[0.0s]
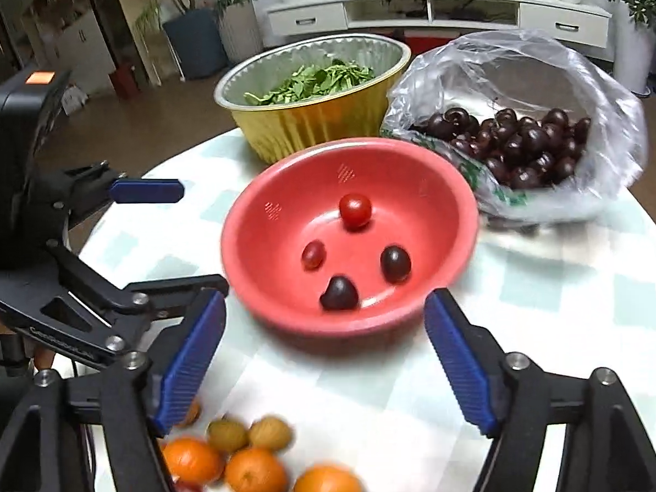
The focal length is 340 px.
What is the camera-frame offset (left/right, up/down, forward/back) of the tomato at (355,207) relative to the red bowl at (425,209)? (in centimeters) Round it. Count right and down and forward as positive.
-6, 0, 2
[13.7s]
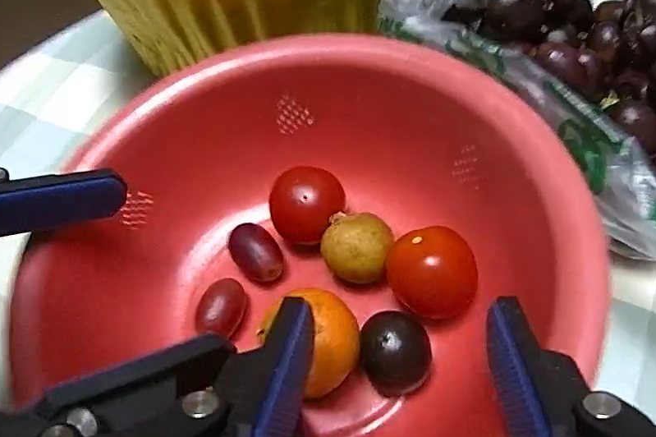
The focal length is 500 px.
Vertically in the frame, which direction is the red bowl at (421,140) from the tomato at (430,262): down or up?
up
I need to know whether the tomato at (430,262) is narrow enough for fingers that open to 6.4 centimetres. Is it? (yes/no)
yes
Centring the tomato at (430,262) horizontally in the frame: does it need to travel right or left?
left
